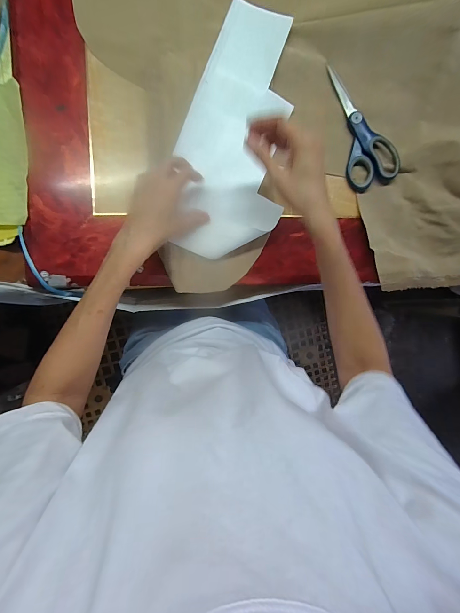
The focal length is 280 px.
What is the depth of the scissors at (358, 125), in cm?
43.4
